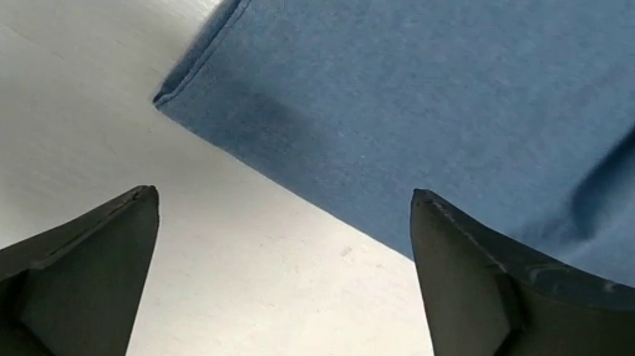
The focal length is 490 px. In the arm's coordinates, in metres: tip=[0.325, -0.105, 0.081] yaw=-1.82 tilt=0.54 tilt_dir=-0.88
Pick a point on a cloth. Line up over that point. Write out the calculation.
Cloth: at (467, 21)
Where the gripper would land: (235, 118)
Error right in the picture ≈ 0.105 m
Error up in the picture ≈ 0.034 m
Picture right, in the arm's axes = (cos(yaw), sin(yaw)) = (cos(-1.82), sin(-1.82)) = (-0.247, -0.969)
Picture up, in the arm's axes = (-sin(yaw), cos(yaw)) = (0.969, -0.247)
Move = error right * picture right + error up * picture up = 0.105 * (-0.247, -0.969) + 0.034 * (0.969, -0.247) = (0.007, -0.110) m
New position = tip + move = (0.325, -0.105) + (0.007, -0.110) = (0.332, -0.215) m
Length of the move = sqrt(0.007^2 + (-0.110)^2) = 0.110 m
Lined up already (within 0.02 m)? 0.110 >= 0.02, so no
